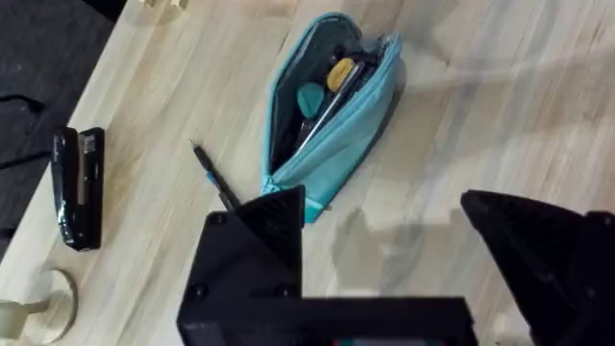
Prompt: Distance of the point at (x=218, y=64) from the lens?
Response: Approximately 502 millimetres.

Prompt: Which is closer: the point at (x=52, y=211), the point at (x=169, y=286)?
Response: The point at (x=169, y=286), it seems.

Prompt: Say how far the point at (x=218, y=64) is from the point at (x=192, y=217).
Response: Roughly 219 millimetres.

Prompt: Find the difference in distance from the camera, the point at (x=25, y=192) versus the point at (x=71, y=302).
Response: Something like 1272 millimetres.

